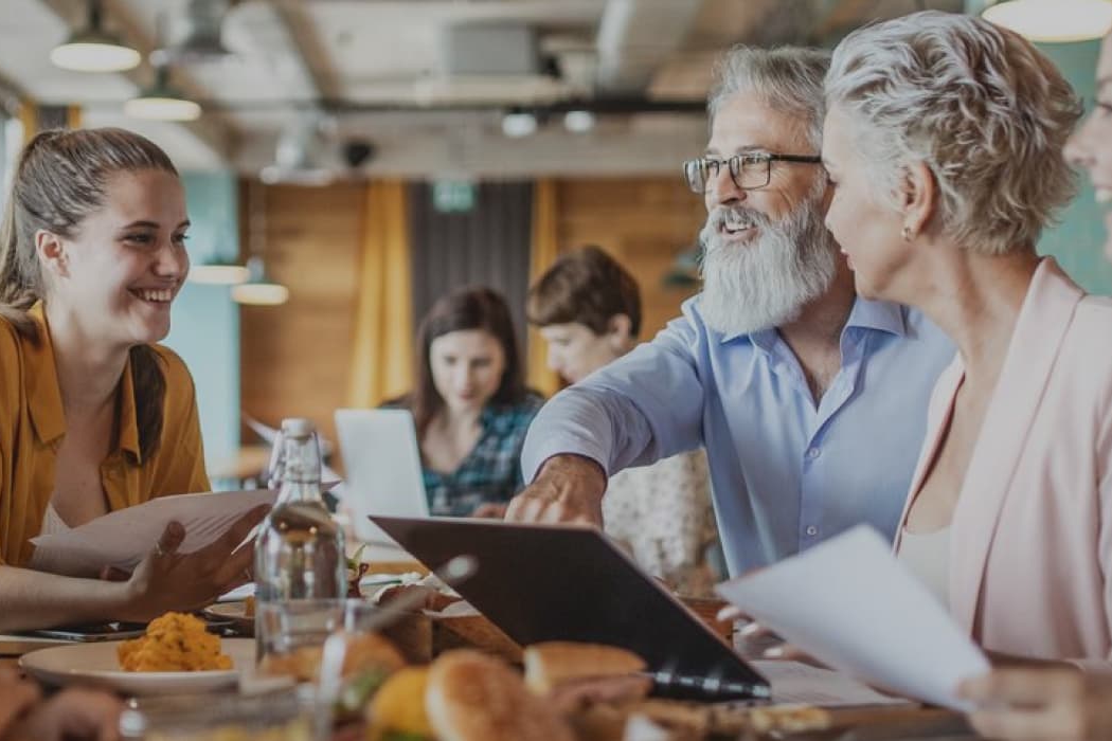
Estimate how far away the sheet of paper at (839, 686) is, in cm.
155.9
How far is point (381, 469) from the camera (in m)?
4.566
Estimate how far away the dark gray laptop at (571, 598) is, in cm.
154.2
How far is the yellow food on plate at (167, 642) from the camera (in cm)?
168.8
